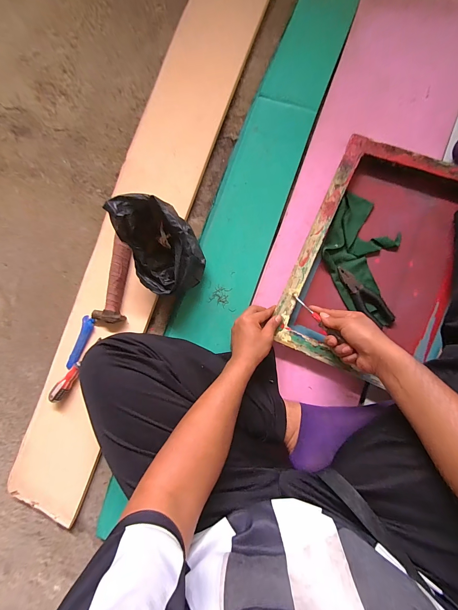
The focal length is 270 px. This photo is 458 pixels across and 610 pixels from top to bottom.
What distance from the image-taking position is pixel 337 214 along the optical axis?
0.572 meters

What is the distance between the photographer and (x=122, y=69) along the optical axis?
0.690 metres

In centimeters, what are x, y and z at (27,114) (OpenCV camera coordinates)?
(-54.3, -51.2, 73.0)

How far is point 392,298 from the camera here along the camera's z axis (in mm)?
551

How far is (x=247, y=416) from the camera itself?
0.490 metres

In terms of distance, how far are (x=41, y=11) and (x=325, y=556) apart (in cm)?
127.0

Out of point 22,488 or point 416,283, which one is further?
point 22,488

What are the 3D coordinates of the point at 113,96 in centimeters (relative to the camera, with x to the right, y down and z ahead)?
(-29.6, -53.2, 69.2)

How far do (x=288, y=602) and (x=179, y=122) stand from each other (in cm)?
83.3

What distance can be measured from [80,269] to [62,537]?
63.1cm

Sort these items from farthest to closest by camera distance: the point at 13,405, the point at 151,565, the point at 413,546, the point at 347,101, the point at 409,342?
the point at 13,405 → the point at 347,101 → the point at 409,342 → the point at 413,546 → the point at 151,565

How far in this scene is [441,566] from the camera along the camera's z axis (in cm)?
35.5

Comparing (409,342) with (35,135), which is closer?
(409,342)

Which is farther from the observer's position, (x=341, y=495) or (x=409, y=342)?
(x=409, y=342)

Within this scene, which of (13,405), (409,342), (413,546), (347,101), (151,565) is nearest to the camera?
(151,565)

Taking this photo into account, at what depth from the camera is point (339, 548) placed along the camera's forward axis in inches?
11.86

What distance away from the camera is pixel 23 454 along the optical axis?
645 mm

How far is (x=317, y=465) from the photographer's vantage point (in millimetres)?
476

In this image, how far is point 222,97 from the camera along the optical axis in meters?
0.647

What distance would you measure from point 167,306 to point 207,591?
473mm

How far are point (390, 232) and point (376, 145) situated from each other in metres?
0.180

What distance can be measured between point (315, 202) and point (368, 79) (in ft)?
0.939

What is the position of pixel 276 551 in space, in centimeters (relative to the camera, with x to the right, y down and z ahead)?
(5.7, 29.9, 32.9)
